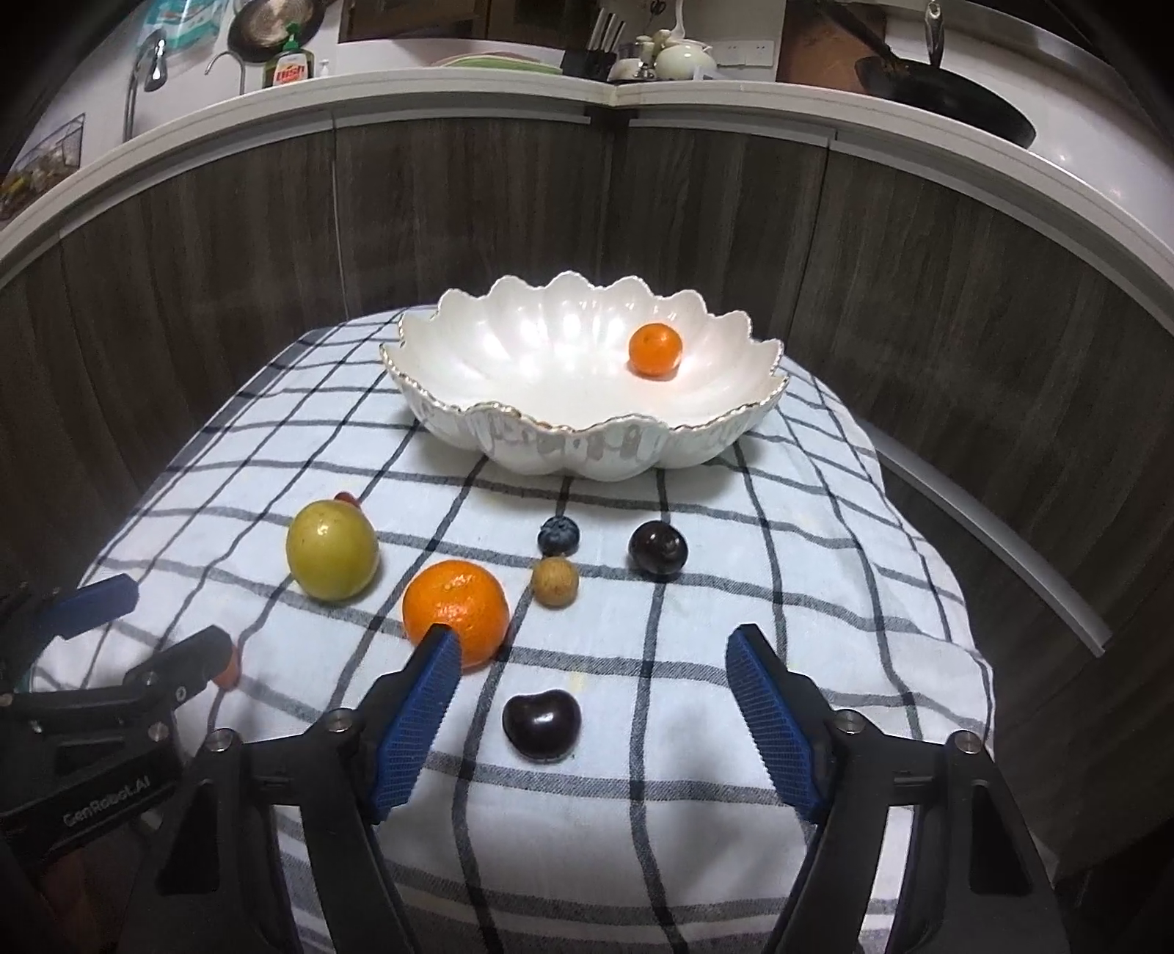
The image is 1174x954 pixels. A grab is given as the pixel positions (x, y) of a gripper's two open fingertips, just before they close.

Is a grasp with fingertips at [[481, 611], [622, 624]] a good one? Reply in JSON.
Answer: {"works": false, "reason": "misses"}

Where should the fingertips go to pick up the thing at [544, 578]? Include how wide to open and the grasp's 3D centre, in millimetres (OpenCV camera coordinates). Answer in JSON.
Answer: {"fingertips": [[511, 600], [595, 577]], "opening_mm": 42, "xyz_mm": [-18, 38, 207]}

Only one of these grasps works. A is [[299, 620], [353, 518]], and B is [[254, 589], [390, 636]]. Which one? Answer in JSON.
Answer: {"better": "A", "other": "slips"}

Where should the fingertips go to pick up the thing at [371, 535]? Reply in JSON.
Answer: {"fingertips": [[280, 596], [398, 538]]}

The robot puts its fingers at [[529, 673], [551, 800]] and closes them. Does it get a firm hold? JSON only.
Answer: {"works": true}

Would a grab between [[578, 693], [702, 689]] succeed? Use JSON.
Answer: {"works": false, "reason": "finger_hits_object"}

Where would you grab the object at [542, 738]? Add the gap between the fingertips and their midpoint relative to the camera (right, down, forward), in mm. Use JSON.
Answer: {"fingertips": [[476, 733], [610, 729]], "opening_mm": 50, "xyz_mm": [-18, 84, 153]}

